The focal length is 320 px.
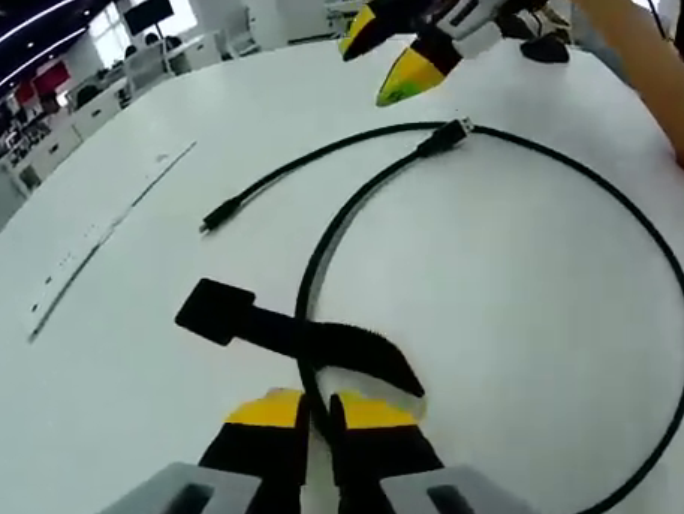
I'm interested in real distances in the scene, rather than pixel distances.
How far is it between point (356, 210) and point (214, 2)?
4.191 meters

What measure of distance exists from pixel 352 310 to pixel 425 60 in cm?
15.5

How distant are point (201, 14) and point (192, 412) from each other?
14.574 feet

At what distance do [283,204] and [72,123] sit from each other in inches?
90.67

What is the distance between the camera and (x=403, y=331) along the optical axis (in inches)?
5.55

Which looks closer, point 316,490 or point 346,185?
point 316,490

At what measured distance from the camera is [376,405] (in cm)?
9.3

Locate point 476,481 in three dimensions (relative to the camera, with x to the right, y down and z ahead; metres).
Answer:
(0.031, 0.050, 0.052)

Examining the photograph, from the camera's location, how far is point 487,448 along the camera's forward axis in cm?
9.9

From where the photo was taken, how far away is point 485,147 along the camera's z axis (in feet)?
0.715

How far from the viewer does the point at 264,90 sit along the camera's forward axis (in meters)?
0.409

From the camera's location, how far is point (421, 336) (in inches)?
5.42

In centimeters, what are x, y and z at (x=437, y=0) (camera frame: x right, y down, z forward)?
(7.6, -18.4, 16.7)

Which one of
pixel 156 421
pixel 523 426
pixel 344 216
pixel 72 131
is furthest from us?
pixel 72 131

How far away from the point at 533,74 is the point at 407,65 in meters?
0.272

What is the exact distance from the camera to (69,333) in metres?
0.175

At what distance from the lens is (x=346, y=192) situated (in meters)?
0.213

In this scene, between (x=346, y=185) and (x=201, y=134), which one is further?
(x=201, y=134)

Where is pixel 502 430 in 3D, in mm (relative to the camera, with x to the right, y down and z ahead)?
(66, 70, 102)

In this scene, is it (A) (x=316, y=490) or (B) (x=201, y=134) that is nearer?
(A) (x=316, y=490)

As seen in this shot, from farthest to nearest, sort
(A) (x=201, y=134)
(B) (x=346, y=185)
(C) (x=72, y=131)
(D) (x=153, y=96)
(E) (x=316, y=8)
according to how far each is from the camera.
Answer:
(E) (x=316, y=8), (C) (x=72, y=131), (D) (x=153, y=96), (A) (x=201, y=134), (B) (x=346, y=185)

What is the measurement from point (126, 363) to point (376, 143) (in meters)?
0.245

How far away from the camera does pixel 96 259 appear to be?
0.229 metres
